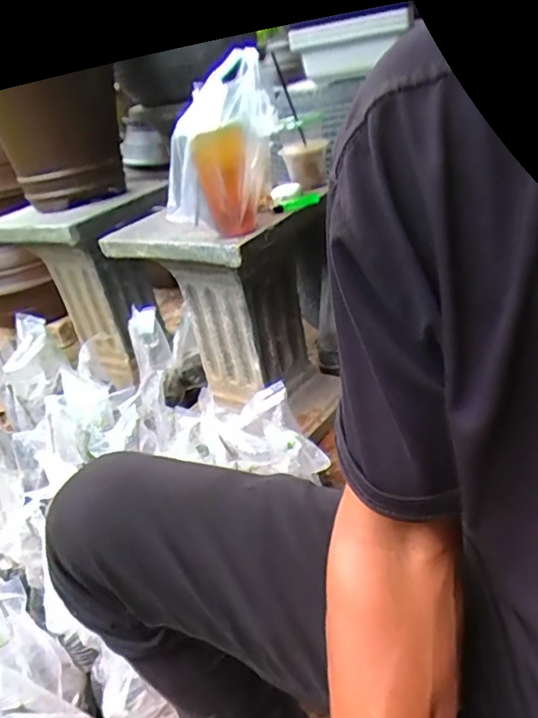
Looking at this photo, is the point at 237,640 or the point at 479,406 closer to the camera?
the point at 479,406

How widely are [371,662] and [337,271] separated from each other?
22.1 cm

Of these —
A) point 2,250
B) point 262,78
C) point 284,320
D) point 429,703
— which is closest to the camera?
point 429,703

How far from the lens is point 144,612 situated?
39.0 centimetres

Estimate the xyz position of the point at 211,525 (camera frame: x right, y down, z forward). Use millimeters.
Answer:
(-40, 117, 397)

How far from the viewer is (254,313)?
1.00m

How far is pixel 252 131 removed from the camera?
0.79 meters

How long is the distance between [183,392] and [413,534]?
97.6cm

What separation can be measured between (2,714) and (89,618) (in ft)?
0.63

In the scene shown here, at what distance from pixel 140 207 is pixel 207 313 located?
526 mm

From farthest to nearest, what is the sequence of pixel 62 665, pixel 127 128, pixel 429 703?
1. pixel 127 128
2. pixel 62 665
3. pixel 429 703

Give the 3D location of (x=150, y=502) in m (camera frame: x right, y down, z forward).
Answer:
(-0.085, 0.103, 0.407)

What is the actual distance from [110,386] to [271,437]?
0.58 m

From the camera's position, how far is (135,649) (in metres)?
0.42

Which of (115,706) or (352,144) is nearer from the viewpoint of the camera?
(352,144)

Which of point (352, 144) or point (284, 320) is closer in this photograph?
point (352, 144)

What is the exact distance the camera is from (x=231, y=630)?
1.222ft

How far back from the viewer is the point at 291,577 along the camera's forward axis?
1.278ft

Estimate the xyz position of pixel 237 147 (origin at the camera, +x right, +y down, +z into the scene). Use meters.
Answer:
(-0.044, -0.297, 0.795)

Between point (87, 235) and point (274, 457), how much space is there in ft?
2.36

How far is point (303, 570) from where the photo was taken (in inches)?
15.48

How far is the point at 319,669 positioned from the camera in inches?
14.97

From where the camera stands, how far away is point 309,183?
1.02m
